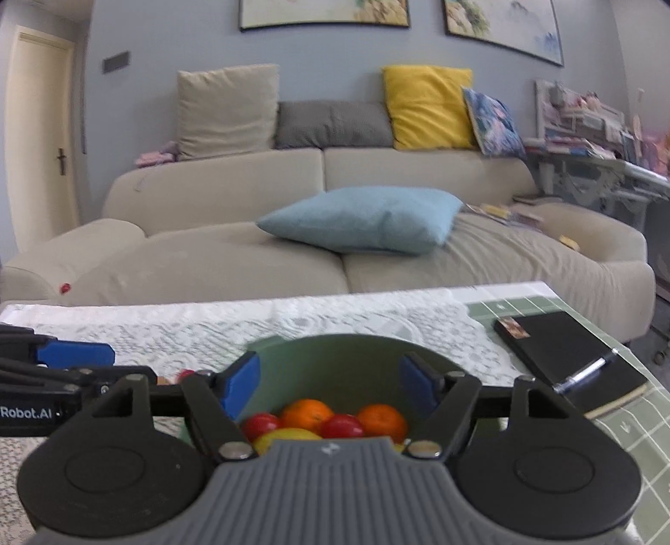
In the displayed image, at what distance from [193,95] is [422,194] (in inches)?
40.81

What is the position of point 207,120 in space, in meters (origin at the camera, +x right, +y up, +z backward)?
(-0.529, 0.635, -1.161)

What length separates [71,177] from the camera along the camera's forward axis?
6.881 feet

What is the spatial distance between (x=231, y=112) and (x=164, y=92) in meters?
0.418

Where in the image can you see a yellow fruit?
(284,436)

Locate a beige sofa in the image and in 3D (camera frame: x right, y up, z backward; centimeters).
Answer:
[292, 250], at (-9.8, 5.2, -75.0)

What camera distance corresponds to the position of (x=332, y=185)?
3.991 ft

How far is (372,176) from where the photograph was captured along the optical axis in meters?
1.218

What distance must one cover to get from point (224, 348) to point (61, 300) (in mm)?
563

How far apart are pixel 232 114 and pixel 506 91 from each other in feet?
4.417

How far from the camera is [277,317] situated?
18.28 inches

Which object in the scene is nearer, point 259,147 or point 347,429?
point 347,429

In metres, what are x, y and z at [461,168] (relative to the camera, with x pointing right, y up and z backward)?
(0.533, 0.442, -1.235)

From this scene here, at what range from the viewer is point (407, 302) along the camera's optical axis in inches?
19.71

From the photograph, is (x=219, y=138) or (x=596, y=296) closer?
(x=596, y=296)

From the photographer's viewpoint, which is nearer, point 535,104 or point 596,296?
point 596,296

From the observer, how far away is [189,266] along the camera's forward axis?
672mm

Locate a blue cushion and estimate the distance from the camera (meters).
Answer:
(370, 220), 0.683 meters

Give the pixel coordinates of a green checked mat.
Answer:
(636, 426)

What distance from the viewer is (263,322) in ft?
1.485

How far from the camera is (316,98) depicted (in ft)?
4.188

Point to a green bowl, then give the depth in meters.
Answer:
(348, 366), 0.260 meters

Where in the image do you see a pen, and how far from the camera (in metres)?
(586, 371), 0.266 metres
